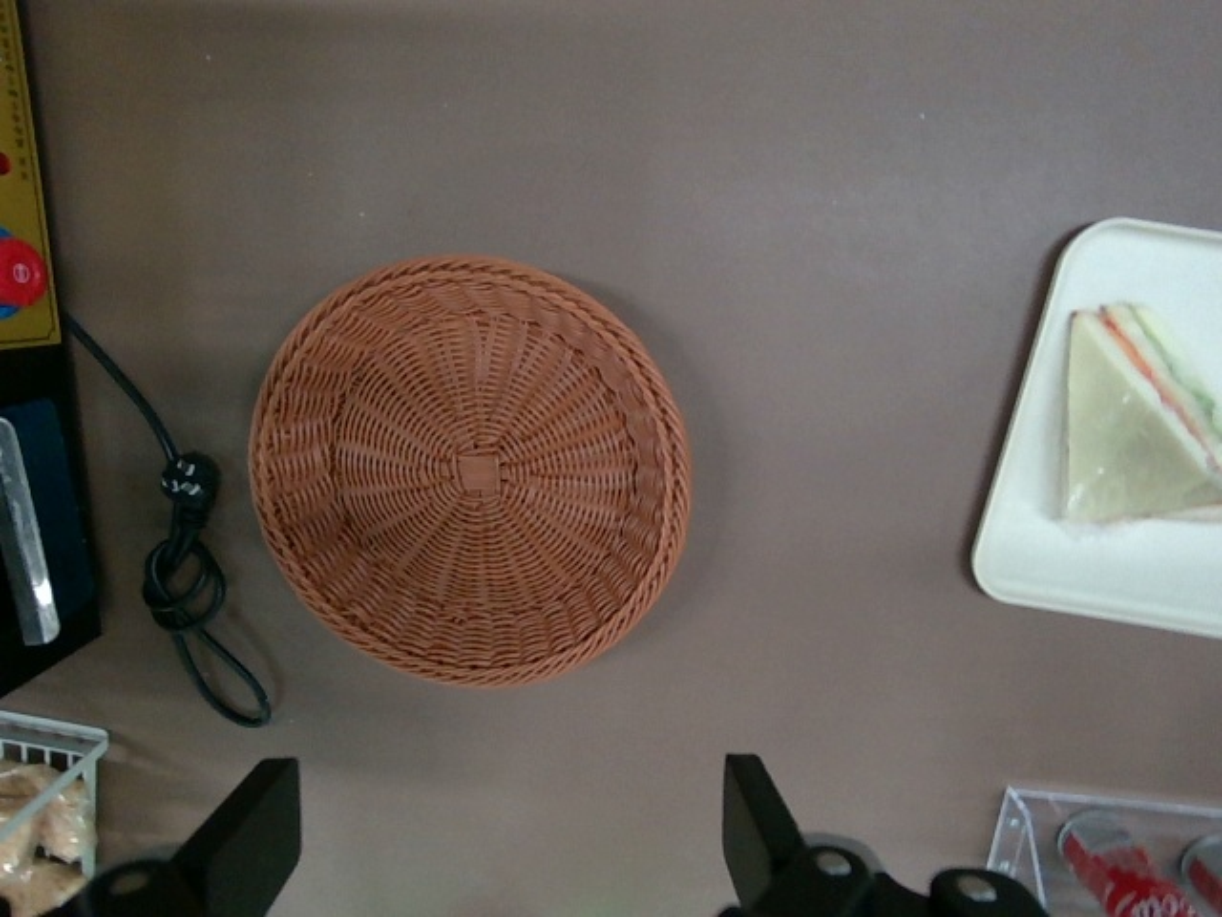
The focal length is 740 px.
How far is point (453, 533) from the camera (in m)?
0.534
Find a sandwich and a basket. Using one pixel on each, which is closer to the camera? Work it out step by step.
Sandwich: pixel (1142, 444), depth ~ 46.3 cm
Basket: pixel (472, 467), depth ~ 52.0 cm
Depths: 46.3 < 52.0
Closer to the camera: sandwich
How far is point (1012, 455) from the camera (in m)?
0.512
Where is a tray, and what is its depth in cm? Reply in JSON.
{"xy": [1142, 572], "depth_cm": 52.7}
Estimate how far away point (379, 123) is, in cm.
48.6
